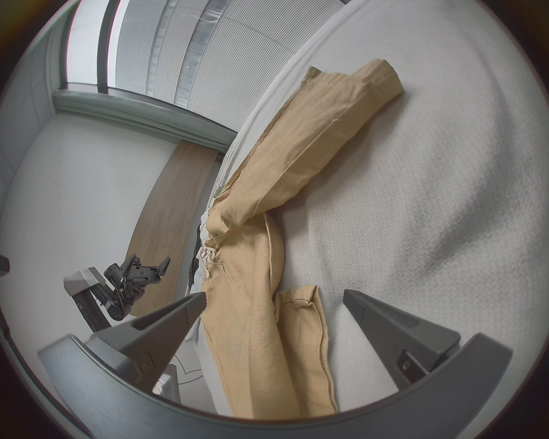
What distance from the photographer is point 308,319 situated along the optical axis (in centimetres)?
8.3

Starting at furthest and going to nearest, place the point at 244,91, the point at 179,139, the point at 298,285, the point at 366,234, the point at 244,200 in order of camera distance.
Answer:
the point at 179,139 > the point at 244,91 > the point at 244,200 > the point at 298,285 > the point at 366,234

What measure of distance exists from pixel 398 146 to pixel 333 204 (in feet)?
0.176

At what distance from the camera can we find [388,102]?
0.218ft

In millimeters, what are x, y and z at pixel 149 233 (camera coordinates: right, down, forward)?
(-871, 95, 842)

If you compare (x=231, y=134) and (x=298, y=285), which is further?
(x=231, y=134)

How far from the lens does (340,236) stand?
0.277 ft

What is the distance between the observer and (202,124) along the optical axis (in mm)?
1052

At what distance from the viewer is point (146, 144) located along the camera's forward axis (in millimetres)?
1040

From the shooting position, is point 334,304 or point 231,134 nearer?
point 334,304

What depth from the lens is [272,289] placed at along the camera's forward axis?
4.54 inches

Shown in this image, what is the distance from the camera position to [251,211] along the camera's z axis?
0.440 feet

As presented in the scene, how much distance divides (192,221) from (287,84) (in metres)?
1.045

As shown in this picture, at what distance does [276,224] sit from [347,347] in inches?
4.38

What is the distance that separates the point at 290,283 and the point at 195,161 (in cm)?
141.9

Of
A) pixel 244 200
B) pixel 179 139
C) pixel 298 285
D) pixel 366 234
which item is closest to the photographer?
pixel 366 234

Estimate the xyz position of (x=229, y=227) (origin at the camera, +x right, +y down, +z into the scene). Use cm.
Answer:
(-6.9, 1.1, 22.5)

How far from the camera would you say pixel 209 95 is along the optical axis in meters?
0.923

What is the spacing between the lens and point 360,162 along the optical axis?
0.269ft

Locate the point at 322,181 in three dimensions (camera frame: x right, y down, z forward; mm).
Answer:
(37, -29, 109)

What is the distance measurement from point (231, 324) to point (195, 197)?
3.692 feet
